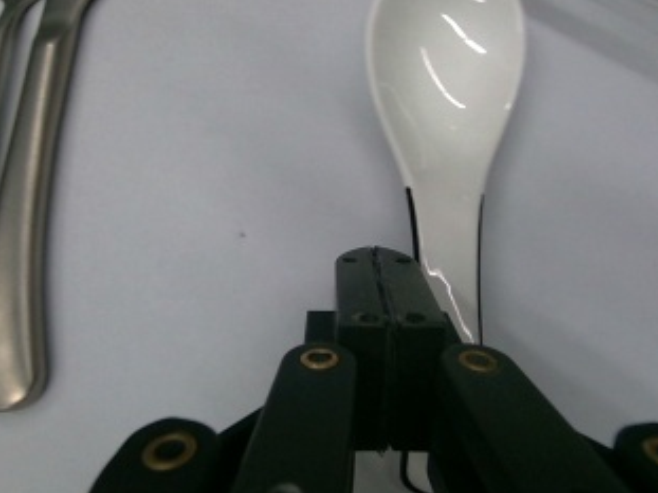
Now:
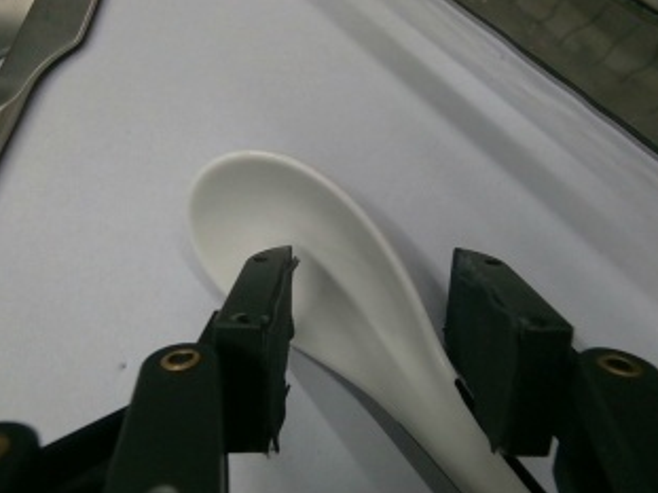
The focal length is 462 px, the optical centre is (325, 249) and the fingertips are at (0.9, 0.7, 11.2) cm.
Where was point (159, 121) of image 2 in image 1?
[214, 29]
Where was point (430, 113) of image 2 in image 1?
out of view
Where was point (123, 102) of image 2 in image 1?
[173, 19]
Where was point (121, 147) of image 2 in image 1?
[184, 56]
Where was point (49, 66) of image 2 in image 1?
[90, 0]
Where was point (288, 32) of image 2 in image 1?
out of view
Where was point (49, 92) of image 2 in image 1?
[96, 23]
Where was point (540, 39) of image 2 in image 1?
out of view
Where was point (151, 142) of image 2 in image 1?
[211, 48]
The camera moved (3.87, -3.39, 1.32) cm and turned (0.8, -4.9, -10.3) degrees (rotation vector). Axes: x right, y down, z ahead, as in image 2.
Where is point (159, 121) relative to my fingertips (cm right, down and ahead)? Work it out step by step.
In image 1: (214, 29)
Lens distortion: small
Corrected for the turn = (214, 29) rotated by (-0.8, 4.9, 10.3) degrees = (295, 27)
Disparity in x = 295 - 159 = 136 px
Pixels from centre = 295 - 325 = -30 px
Depth = (focal length × move right - pixels from centre × move ahead) / disparity = (462 × 3.87 - (-30) × 1.32) / 136 = (1787.94 - (-39.6)) / 136 = 1827.54 / 136 = 13.4 cm
Right of the camera = (x - centre x) × depth / focal length = (159 - 325) × 13.4 / 462 = -4.8 cm
Down from the camera = (y - centre y) × depth / focal length = (121 - 249) × 13.4 / 462 = -3.7 cm
Offset = (right, down, depth) - fingertips = (-4.8, -3.7, 13.4) - (0.9, 0.7, 11.2) = (-5.7, -4.4, 2.2) cm
Is that point where the fingertips would close? no
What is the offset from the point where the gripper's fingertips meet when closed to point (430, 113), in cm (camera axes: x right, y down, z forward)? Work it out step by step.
In image 1: out of view, so can't triangulate
Estimated depth ≈ 12.6 cm
Right of the camera = (x - centre x) × depth / focal length = (430 - 325) × 12.6 / 462 = 2.9 cm
Down from the camera = (y - centre y) × depth / focal length = (113 - 249) × 12.6 / 462 = -3.7 cm
Offset = (right, down, depth) - fingertips = (2.9, -3.7, 12.6) - (0.9, 0.7, 11.2) = (2.0, -4.4, 1.4) cm
Is that point where the fingertips would close? no
